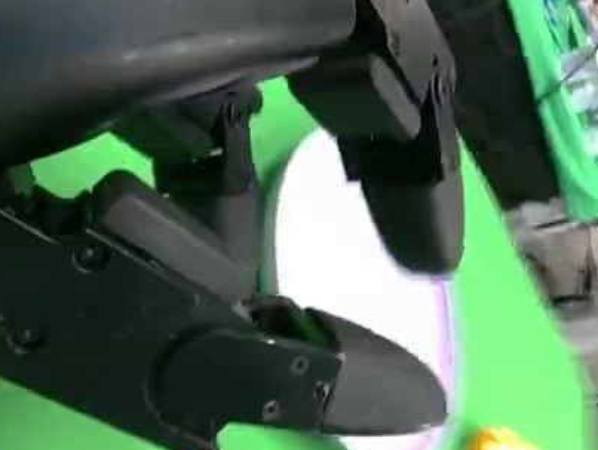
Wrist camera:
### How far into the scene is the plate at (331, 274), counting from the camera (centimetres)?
34.1 centimeters

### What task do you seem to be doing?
Grasping a white plate

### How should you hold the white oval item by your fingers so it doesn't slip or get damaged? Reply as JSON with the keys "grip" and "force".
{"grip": "pinch opposite sides of the rim", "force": "gentle but firm"}

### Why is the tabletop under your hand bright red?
It's green, not red.

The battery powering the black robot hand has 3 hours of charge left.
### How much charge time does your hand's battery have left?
3 hours

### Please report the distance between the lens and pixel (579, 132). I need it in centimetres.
91.6 centimeters

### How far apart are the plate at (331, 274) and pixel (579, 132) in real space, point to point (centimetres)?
74.8 centimeters

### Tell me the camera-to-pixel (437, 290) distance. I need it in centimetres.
41.5 centimeters

